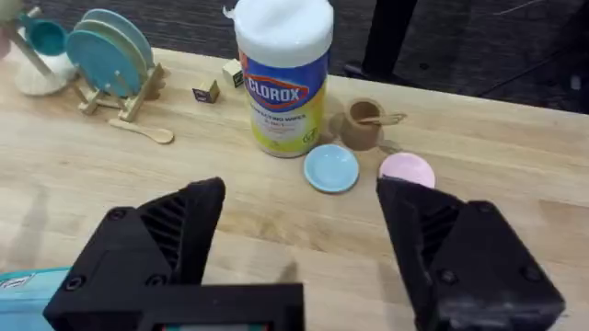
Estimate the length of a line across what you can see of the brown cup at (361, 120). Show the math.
Real size ≈ 7.9 cm
Opposite edges: (359, 150), (364, 98)
Size in the image = √((364 − 359)² + (150 − 98)²) = 52 px
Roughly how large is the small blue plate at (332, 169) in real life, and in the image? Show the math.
Real size ≈ 7.8 cm
Opposite edges: (304, 168), (358, 168)
Size in the image = 358 − 304 = 54 px
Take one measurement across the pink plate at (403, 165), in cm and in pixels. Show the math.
Real size ≈ 7.5 cm
Opposite edges: (383, 162), (434, 173)
Size in the image = √((434 − 383)² + (173 − 162)²) = 52 px
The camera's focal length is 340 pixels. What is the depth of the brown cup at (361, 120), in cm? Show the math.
Distance = focal length × real size / size in the image = 340 × 7.9 / 52 = 51.7 cm
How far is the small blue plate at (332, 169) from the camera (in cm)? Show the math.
Distance = focal length × real size / size in the image = 340 × 7.8 / 54 = 49.1 cm
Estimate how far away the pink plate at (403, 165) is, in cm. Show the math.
Distance = focal length × real size / size in the image = 340 × 7.5 / 52 = 49.0 cm
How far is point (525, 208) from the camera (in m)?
0.48
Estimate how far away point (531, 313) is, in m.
0.10
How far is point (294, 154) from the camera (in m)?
0.50
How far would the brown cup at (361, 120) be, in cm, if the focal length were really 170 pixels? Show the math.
Distance = focal length × real size / size in the image = 170 × 7.9 / 52 = 25.8 cm
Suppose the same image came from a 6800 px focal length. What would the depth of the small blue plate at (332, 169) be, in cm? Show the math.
Distance = focal length × real size / size in the image = 6800 × 7.8 / 54 = 982.2 cm
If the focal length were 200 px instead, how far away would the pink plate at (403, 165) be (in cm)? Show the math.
Distance = focal length × real size / size in the image = 200 × 7.5 / 52 = 28.8 cm
